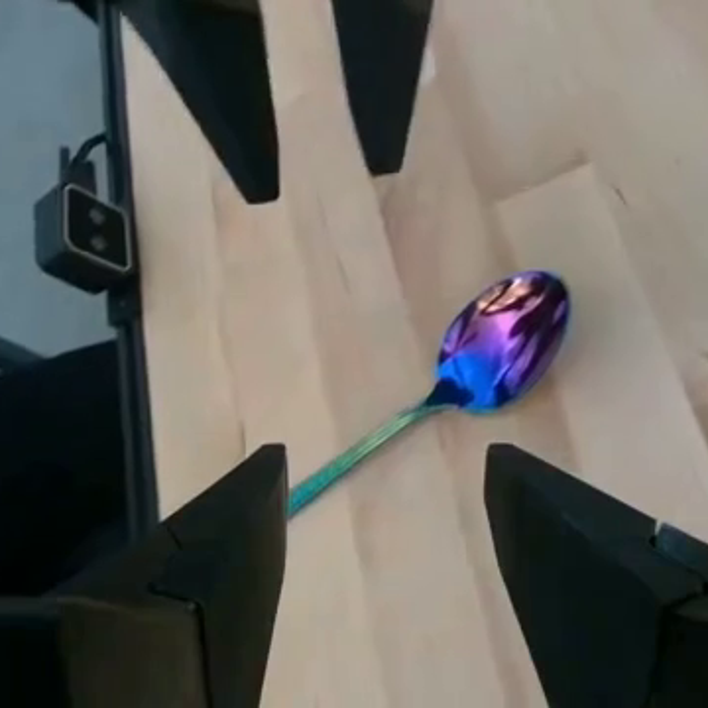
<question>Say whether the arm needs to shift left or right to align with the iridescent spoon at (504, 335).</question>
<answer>Right.</answer>
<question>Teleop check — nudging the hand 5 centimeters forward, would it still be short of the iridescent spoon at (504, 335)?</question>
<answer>Yes.</answer>
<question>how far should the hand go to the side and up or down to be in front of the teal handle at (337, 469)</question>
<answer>Left: 1.0 centimeters, down: 8.7 centimeters.</answer>
